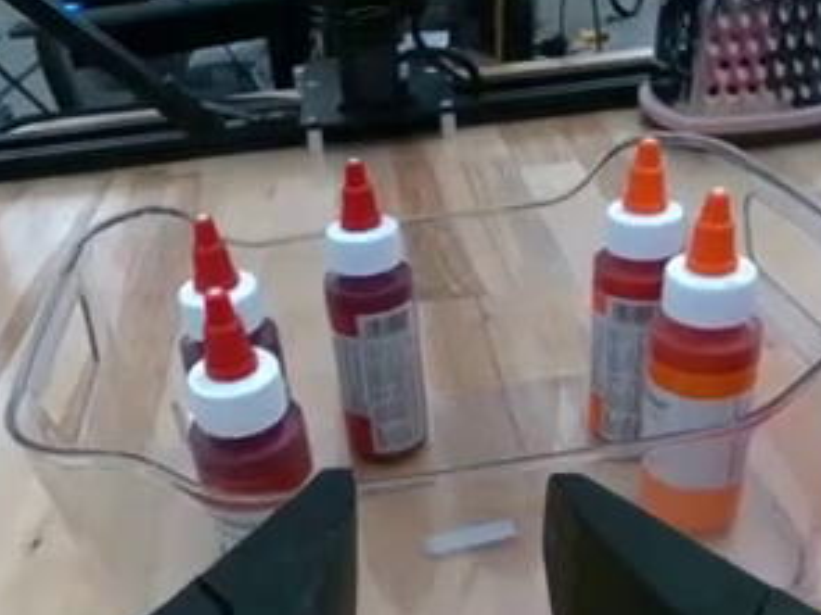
Answer false or true: the sauce bottle at <371, 293> is to the right of the small red bottle at <246, 438>.
Answer:
true
If the picture were rotated 90 degrees to the right, would the sauce bottle at <371, 293> sit above or below the small red bottle at <246, 438>?
Answer:
below
Printing this photo line by line beginning at the top, would the sauce bottle at <371, 293> start printing earlier than the small red bottle at <246, 438>?
Answer:
yes
